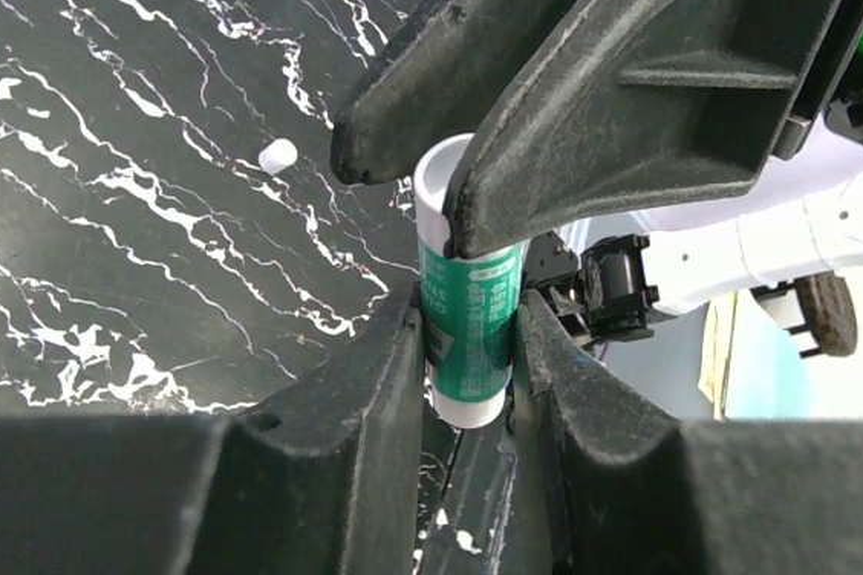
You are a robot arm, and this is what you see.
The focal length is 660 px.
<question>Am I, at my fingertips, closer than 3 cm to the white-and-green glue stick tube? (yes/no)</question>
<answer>No</answer>
